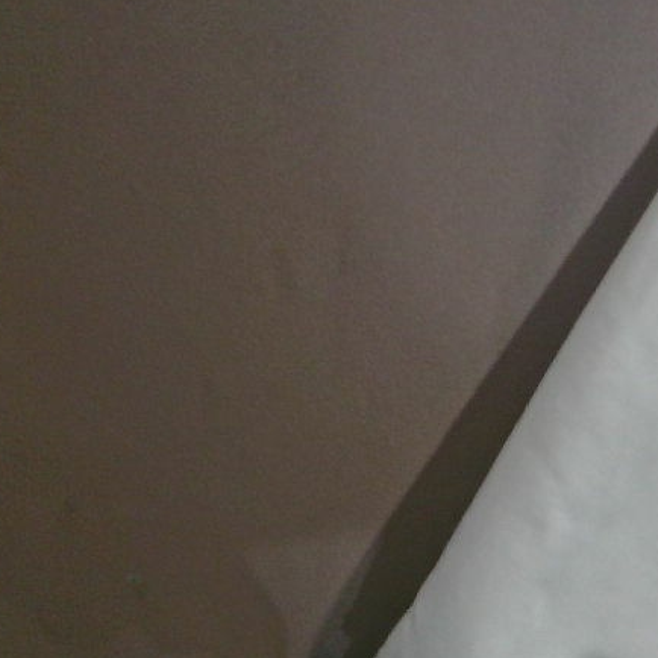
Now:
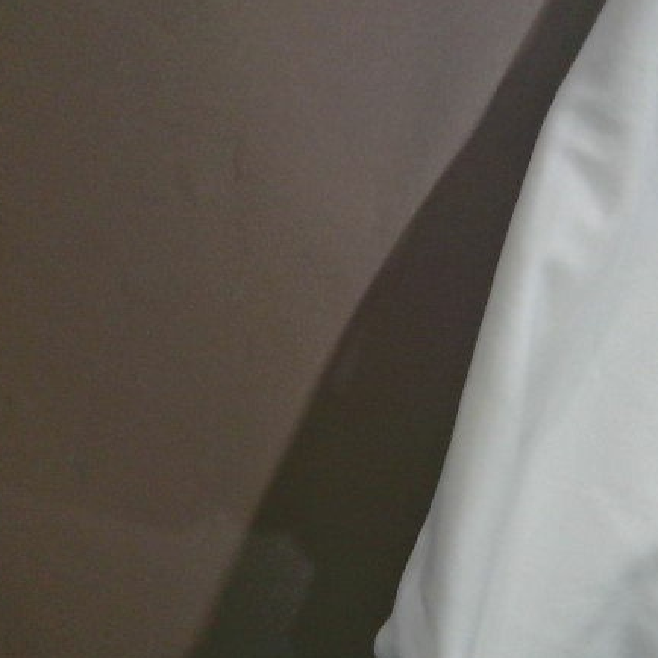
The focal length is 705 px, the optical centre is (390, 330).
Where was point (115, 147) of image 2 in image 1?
[211, 229]
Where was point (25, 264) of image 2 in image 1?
[100, 353]
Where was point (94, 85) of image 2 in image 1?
[194, 160]
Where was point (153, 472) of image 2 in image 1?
[220, 598]
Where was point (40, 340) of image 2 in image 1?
[108, 439]
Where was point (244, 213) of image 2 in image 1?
[346, 309]
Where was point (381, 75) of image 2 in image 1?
[509, 162]
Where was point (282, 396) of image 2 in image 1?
[372, 520]
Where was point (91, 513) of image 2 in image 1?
[147, 640]
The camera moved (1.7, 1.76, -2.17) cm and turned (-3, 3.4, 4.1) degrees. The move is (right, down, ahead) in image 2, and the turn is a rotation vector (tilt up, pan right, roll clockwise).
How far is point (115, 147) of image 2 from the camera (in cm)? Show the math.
Match in image 1: (211, 229)
Lens distortion: small
Corrected for the turn = (211, 229) rotated by (3, -3.4, -4.1) degrees = (156, 204)
Disparity in y = 204 - 147 = 57 px
Pixels from centre = 204 - 330 = -126 px
Depth = (focal length * move down - pixels from centre * move ahead) / disparity = (705 * 1.76 - (-126) * (-2.17)) / 57 = (1240.8 - 273.42) / 57 = 967.38 / 57 = 17.0 cm
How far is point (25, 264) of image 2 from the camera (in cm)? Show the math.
Match in image 1: (100, 353)
Lens distortion: small
Corrected for the turn = (100, 353) rotated by (3, -3.4, -4.1) degrees = (51, 339)
Disparity in y = 339 - 264 = 75 px
Pixels from centre = 339 - 330 = 9 px
Depth = (focal length * move down - pixels from centre * move ahead) / disparity = (705 * 1.76 - 9 * (-2.17)) / 75 = (1240.8 - (-19.53)) / 75 = 1260.33 / 75 = 16.8 cm
